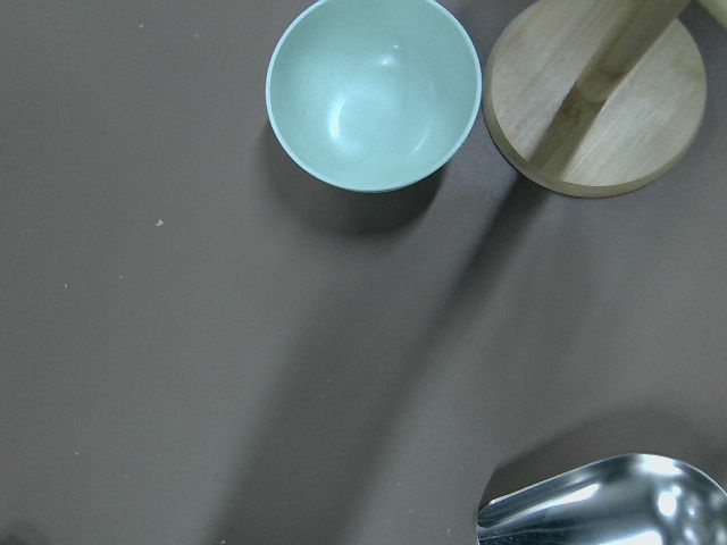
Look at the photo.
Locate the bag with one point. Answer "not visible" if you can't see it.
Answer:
not visible
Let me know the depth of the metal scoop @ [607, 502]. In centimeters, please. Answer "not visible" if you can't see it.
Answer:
approx. 33.2 cm
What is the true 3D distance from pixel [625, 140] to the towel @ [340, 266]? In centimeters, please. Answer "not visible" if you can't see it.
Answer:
not visible
